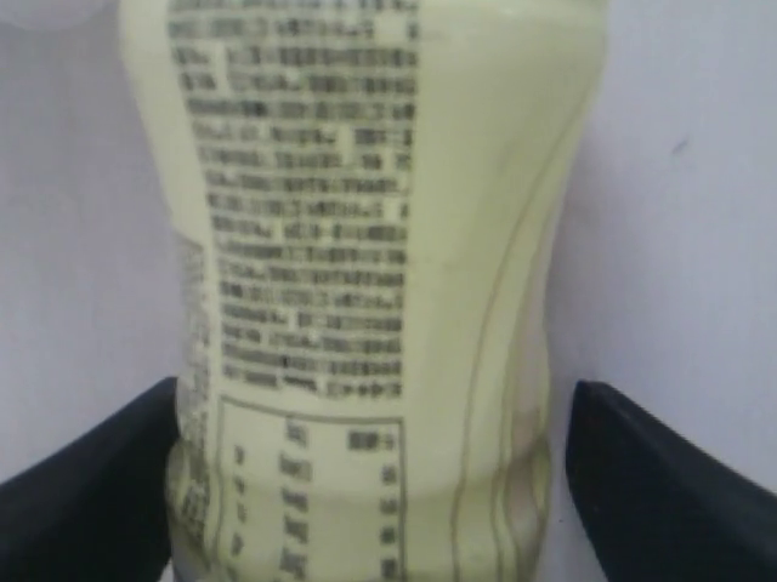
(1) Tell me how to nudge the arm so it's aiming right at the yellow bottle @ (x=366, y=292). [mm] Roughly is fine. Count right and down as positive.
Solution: -4, -47
